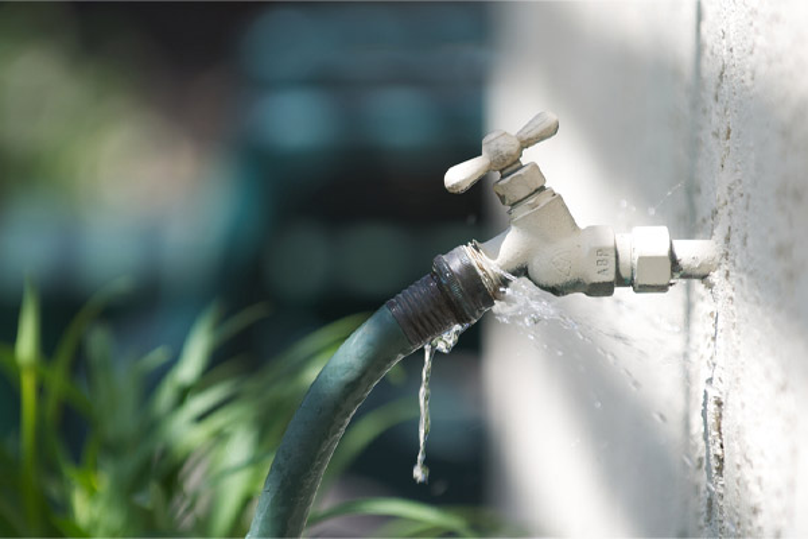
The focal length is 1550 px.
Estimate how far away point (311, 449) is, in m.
0.743
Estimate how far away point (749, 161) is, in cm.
74.8
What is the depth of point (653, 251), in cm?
74.5
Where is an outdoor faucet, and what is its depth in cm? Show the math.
Pixel: (560, 233)
Opposite edges: (455, 166), (703, 276)
Size in pixels = sqrt((703 - 455)^2 + (276 - 166)^2) = 271 px
Actual size ≈ 13.1 cm
Distance = focal length * actual size / size in pixels = 1550 * 13.1 / 271 = 74.9 cm
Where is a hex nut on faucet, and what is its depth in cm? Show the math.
Pixel: (651, 259)
Opposite edges: (651, 227), (652, 291)
Size in pixels = sqrt((652 - 651)^2 + (291 - 227)^2) = 64 px
Actual size ≈ 3.1 cm
Distance = focal length * actual size / size in pixels = 1550 * 3.1 / 64 = 75.1 cm
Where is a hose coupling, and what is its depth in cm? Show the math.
Pixel: (445, 297)
Opposite edges: (401, 329), (484, 268)
Size in pixels = sqrt((484 - 401)^2 + (329 - 268)^2) = 103 px
Actual size ≈ 4.8 cm
Distance = focal length * actual size / size in pixels = 1550 * 4.8 / 103 = 72.2 cm
